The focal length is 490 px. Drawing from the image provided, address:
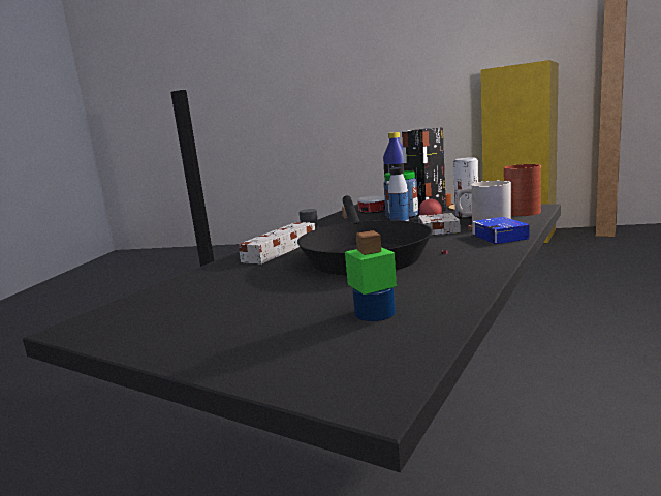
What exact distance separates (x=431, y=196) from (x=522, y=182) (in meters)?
0.216

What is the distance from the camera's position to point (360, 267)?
584 millimetres

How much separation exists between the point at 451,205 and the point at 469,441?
27.72 inches

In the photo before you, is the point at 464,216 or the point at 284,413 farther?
the point at 464,216

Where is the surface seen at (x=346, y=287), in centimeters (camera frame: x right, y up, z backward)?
(2.4, -6.0, -73.7)

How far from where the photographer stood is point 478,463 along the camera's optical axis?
1.339 meters

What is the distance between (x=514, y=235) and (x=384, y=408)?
576mm

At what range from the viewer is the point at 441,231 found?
997mm

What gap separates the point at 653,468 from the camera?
1259 millimetres

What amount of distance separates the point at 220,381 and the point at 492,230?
59.3 cm

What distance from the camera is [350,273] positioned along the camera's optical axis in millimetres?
617

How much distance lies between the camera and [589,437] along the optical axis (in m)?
1.397

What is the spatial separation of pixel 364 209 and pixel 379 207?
42mm

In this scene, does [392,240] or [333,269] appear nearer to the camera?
[333,269]

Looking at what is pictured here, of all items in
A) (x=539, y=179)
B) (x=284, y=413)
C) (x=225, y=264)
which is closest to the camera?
(x=284, y=413)

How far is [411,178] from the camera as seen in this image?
1162 mm

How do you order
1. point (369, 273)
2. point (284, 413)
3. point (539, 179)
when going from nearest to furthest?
point (284, 413)
point (369, 273)
point (539, 179)

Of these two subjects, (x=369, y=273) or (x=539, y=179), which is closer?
(x=369, y=273)

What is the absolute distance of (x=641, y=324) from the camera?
2.038 m

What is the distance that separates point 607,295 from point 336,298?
7.082ft

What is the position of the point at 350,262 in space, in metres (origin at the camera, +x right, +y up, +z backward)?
(0.025, -0.019, -0.611)

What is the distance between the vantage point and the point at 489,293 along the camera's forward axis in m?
0.656

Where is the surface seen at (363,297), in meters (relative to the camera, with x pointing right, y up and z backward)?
(0.040, -0.060, -0.600)
